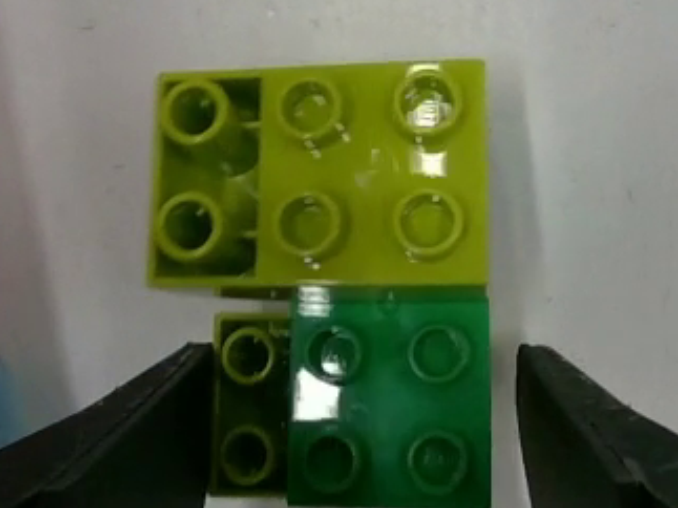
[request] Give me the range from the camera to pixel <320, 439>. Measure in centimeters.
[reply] 12.0 cm
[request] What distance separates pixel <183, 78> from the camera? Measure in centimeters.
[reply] 11.5 cm
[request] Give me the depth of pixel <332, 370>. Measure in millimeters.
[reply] 120 mm
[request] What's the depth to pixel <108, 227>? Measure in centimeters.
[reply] 15.8 cm
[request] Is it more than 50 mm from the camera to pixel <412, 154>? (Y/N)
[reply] Y
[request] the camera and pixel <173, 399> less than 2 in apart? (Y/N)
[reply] N
